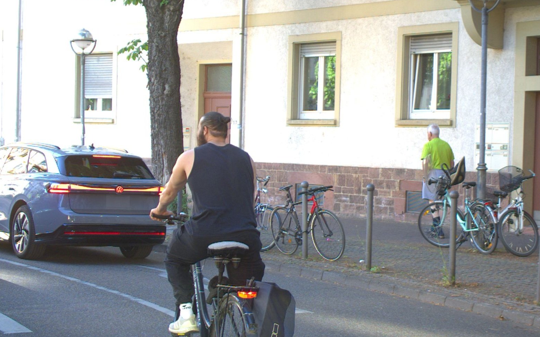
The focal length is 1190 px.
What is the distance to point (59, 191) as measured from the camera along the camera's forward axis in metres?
15.1

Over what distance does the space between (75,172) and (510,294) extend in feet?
19.1

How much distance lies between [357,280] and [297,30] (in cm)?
1096

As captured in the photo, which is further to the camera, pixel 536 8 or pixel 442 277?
pixel 536 8

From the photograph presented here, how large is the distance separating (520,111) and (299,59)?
19.1 ft

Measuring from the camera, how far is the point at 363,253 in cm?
1643

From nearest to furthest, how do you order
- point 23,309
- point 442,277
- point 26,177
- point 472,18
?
point 23,309
point 442,277
point 26,177
point 472,18

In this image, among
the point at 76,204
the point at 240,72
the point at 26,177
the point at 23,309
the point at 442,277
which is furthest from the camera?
the point at 240,72

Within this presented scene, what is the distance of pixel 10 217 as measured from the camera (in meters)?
16.2

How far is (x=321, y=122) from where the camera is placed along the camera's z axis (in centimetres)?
2339

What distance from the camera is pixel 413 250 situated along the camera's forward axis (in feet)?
54.6

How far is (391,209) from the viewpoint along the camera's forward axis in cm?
2201

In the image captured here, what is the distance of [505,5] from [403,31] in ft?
9.12

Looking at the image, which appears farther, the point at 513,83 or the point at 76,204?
the point at 513,83

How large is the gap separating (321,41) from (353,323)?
13.4m

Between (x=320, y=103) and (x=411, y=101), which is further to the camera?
(x=320, y=103)

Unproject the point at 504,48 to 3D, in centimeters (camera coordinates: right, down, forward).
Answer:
(386, -196, 1959)

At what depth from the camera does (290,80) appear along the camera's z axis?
2423 centimetres

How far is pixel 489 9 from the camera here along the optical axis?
63.3 feet

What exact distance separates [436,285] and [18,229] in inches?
234

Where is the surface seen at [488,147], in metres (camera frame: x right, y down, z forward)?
(3.69, -0.35, 20.10)

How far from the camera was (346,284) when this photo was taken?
14.0 metres

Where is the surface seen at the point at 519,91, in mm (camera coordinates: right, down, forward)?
(4093, -1248, 19526)
